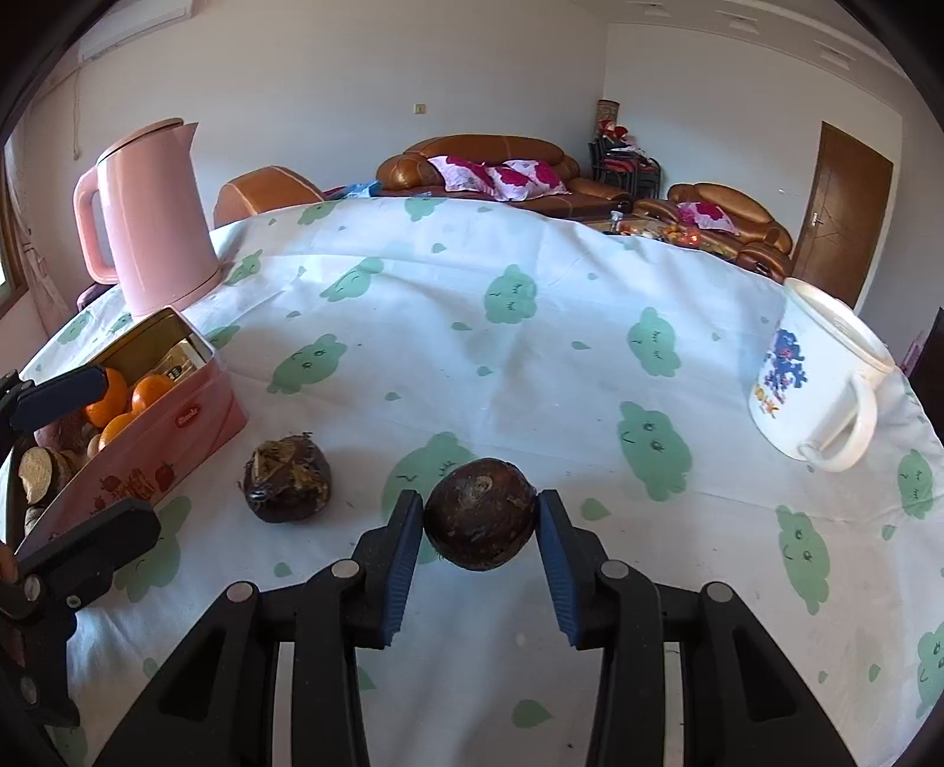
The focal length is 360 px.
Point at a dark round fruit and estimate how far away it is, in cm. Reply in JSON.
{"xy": [480, 514], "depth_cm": 10.8}
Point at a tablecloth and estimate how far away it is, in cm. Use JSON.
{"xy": [530, 354], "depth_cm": 23.5}
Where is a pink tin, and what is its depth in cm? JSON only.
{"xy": [177, 431], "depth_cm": 14.1}
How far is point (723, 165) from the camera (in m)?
2.442
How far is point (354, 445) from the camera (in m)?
0.176
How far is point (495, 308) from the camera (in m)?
0.280
